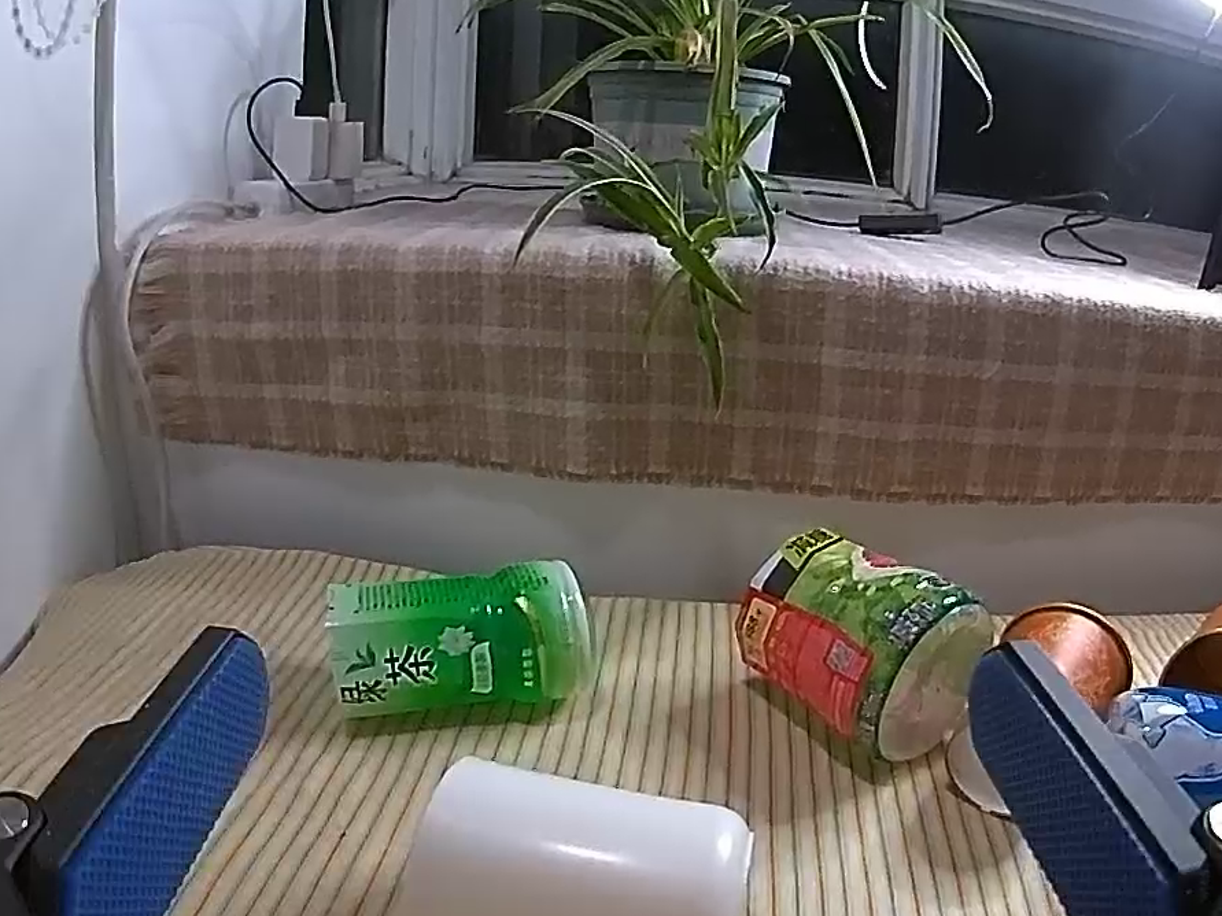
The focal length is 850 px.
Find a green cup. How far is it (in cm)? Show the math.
Location: (458, 638)
Edge pixels: (451, 576), (466, 706)
Span in pixels = √((466 - 451)² + (706 - 576)²) = 131 px
Actual span ≈ 5.9 cm
Distance = focal length × actual span / span in pixels = 850 × 5.9 / 131 = 38.3 cm
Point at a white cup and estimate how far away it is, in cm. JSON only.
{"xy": [595, 892], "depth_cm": 20.8}
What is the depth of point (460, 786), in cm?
23.6
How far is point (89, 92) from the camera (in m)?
0.448
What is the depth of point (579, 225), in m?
0.567
